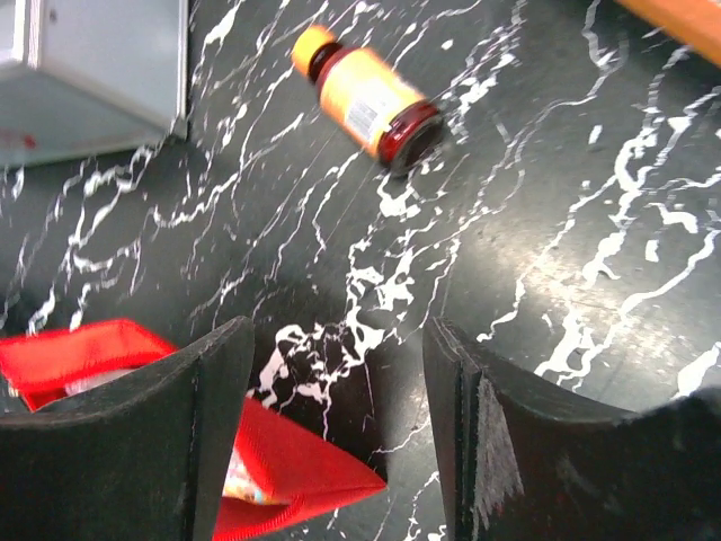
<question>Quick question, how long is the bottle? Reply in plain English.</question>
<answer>Somewhere around 10.2 cm.</answer>
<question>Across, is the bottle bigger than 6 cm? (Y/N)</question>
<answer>N</answer>
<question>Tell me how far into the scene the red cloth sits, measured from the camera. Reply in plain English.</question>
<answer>20.6 cm, roughly.</answer>
